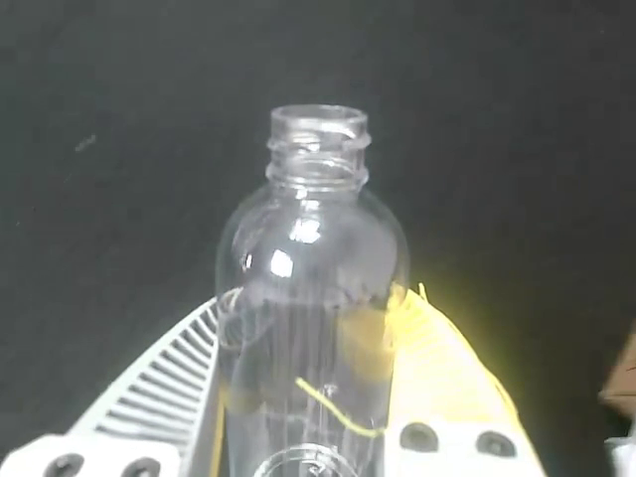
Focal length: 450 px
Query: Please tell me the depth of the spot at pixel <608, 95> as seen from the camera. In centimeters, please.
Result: 30.2 cm
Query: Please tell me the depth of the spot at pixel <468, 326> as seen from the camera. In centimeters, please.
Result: 27.2 cm
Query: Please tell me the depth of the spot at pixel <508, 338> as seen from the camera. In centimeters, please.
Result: 27.0 cm
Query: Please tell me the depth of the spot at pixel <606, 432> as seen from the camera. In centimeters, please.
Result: 24.5 cm
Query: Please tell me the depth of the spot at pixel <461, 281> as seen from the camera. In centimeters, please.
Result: 28.2 cm
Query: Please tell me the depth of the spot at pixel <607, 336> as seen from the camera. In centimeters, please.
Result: 26.3 cm
